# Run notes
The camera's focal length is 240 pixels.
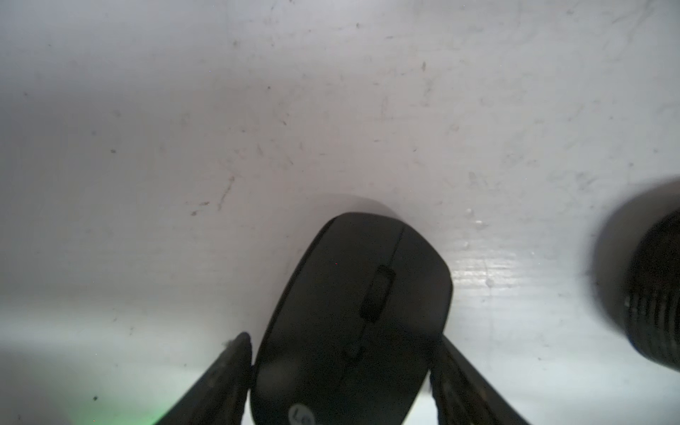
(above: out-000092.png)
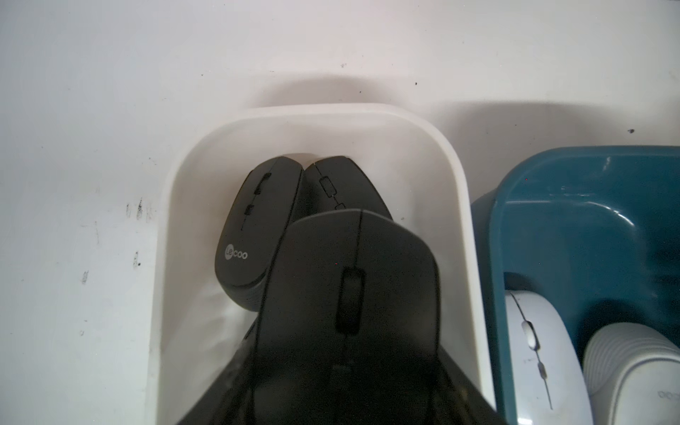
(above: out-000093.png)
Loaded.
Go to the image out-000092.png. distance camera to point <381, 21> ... 9 centimetres
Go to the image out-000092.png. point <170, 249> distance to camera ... 11 centimetres
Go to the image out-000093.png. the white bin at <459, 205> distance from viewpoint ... 12 centimetres
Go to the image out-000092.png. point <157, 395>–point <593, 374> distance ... 20 centimetres
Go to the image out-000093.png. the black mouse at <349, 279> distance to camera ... 7 centimetres
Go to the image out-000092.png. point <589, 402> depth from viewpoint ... 10 centimetres
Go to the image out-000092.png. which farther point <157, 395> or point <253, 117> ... point <157, 395>
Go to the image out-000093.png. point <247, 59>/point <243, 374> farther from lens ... point <247, 59>
